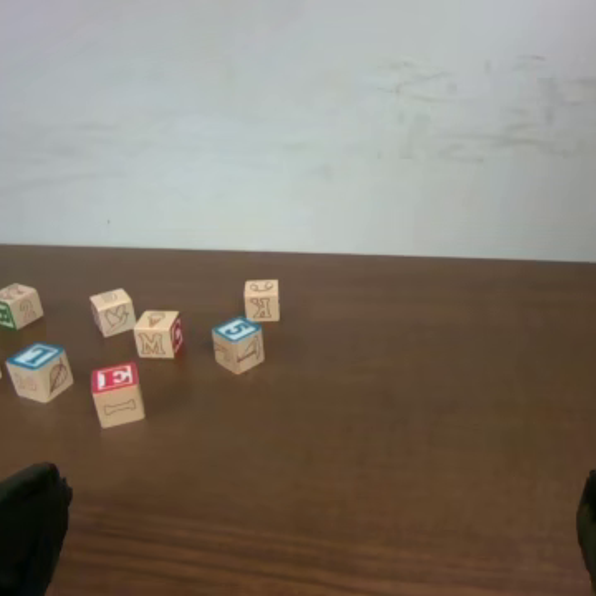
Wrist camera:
Relative to the end effector, the pale block seen at (38, 366) falls on the left.
The pale block seen at (38, 366) lies at roughly 15.4 in from the camera.
